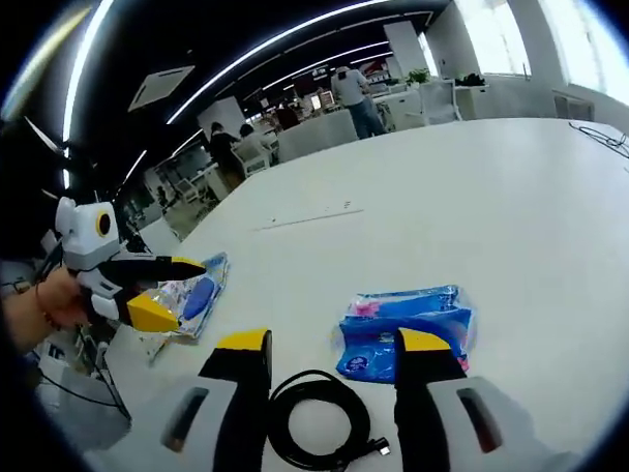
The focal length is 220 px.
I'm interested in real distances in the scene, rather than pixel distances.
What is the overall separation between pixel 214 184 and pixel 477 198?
15.410ft

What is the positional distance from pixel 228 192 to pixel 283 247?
13.956 feet

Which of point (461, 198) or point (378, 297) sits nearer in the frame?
point (378, 297)

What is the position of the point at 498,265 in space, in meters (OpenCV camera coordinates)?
(0.229, 0.038, 0.201)

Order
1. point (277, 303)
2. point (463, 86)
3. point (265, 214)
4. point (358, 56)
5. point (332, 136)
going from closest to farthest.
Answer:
point (277, 303)
point (265, 214)
point (332, 136)
point (463, 86)
point (358, 56)

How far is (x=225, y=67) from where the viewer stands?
308.1cm

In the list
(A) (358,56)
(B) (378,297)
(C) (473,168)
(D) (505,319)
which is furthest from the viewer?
(A) (358,56)

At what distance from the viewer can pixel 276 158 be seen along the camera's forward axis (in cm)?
323.3

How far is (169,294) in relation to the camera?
41.2cm

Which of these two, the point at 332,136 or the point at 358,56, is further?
the point at 358,56

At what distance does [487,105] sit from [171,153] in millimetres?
6773

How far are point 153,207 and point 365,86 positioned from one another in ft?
11.051

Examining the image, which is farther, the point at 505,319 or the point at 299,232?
the point at 299,232

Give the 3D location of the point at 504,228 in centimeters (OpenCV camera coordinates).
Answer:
(28.1, -1.1, 23.4)

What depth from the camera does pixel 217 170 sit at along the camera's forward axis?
13.035 ft

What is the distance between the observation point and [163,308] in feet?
0.464

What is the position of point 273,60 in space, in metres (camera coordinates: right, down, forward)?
(-1.091, -4.309, 4.048)

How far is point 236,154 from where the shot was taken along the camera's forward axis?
9.982 ft

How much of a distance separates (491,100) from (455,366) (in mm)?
3372

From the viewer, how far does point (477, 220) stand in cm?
27.2

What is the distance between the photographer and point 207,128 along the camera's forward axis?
16.138 feet

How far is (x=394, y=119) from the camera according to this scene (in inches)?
96.36

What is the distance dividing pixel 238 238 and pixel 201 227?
0.381 meters
